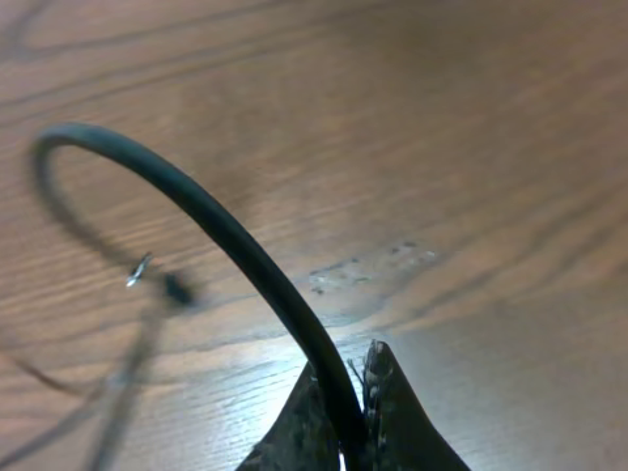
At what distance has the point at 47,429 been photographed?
1.016ft

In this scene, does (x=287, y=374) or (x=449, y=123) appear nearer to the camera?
(x=449, y=123)

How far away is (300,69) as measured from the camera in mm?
264

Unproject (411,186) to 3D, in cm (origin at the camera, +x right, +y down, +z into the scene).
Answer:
(6.1, -3.1, 26.1)

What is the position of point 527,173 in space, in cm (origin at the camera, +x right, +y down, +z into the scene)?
(13.1, -3.8, 25.0)

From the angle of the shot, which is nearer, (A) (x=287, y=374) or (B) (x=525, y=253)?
(B) (x=525, y=253)

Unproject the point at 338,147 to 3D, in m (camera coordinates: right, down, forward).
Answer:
(0.016, -0.055, 0.265)

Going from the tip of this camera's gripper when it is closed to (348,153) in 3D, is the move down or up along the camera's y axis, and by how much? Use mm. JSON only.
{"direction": "up", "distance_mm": 85}

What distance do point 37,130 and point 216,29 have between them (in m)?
0.14

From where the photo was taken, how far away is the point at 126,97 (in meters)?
0.28

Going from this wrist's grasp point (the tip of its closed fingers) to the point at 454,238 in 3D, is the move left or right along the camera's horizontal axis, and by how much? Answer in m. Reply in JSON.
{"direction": "right", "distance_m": 0.081}

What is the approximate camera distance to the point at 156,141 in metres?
0.28

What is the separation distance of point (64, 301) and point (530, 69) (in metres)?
0.34

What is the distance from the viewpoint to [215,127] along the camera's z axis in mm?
274

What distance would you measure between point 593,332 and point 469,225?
0.341ft

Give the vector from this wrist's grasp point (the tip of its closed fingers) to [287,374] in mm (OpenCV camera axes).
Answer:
(-24, 57, 188)

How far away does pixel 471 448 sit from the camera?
270 millimetres

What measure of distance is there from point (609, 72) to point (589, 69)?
0.01m

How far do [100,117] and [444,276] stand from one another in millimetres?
244

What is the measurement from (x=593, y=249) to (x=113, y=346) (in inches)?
12.54

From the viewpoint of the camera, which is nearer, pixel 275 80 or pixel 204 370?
pixel 275 80

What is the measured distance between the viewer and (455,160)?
255 mm

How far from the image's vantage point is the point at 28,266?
30.0 centimetres

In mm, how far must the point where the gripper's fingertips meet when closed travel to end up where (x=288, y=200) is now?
188

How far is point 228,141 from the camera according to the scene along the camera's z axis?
0.899ft
